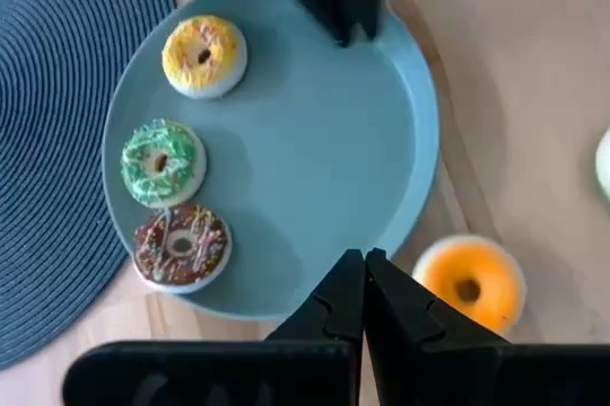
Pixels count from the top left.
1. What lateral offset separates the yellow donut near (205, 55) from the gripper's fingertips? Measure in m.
left 0.086 m
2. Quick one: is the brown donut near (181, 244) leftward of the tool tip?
yes
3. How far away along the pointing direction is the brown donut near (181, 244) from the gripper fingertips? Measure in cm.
7.9 cm
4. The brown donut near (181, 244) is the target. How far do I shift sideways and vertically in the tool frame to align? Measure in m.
left 0.091 m, down 0.030 m
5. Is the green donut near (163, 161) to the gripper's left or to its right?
left
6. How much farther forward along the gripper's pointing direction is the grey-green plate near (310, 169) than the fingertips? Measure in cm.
10.1 cm
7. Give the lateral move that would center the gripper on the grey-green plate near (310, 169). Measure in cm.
left 2.4 cm
